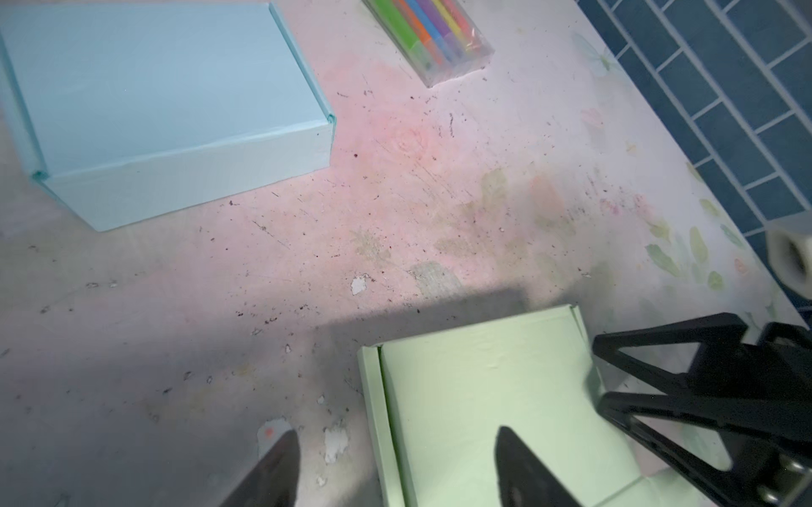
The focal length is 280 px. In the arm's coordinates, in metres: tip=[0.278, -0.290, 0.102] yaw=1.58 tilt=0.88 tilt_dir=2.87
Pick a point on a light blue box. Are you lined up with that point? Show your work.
Light blue box: at (167, 108)
Going straight down, the gripper lands at: (343, 420)
Offset right in the image ≈ -0.114 m
Offset up in the image ≈ 0.155 m
Image right, in the arm's axes = (cos(yaw), sin(yaw)) = (cos(1.58), sin(1.58)) = (-0.009, 1.000)
Image up, in the arm's axes = (-sin(yaw), cos(yaw)) = (-1.000, -0.009)
Move = offset right * image right + offset up * image up = -0.114 * (-0.009, 1.000) + 0.155 * (-1.000, -0.009) = (-0.154, -0.115) m
Goal = tip + move = (0.278, -0.290) + (-0.154, -0.115) = (0.124, -0.405) m
Length of the move = sqrt((-0.154)^2 + (-0.115)^2) = 0.192 m
Lined up (within 0.02 m)? 0.192 >= 0.02, so no
